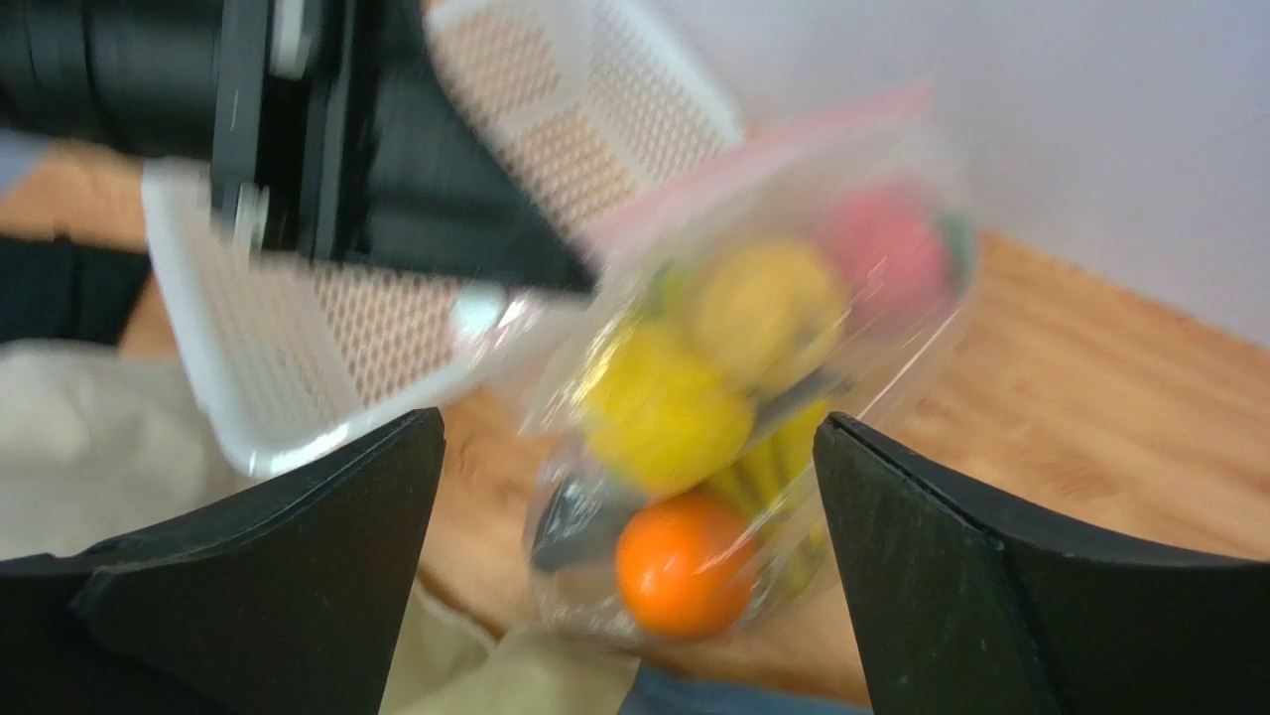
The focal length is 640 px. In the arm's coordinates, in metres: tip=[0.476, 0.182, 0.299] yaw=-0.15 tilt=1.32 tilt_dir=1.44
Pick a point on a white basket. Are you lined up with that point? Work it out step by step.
White basket: at (323, 349)
Where the gripper would land if lowered straight down: (654, 548)
Gap right in the image ≈ -0.244 m
Gap up in the image ≈ 0.155 m
Image right, in the arm's axes = (cos(yaw), sin(yaw)) = (cos(-0.15), sin(-0.15)) = (0.989, -0.149)
Image up, in the arm's axes = (-sin(yaw), cos(yaw)) = (0.149, 0.989)
Move = gap right × image right + gap up × image up = -0.244 × (0.989, -0.149) + 0.155 × (0.149, 0.989) = (-0.218, 0.190) m
Target = tip + move = (0.476, 0.182) + (-0.218, 0.190) = (0.258, 0.372) m
Length of the move = √((-0.218)² + 0.190²) = 0.289 m
Lined up (within 0.02 m)? 0.289 ≥ 0.02, so no
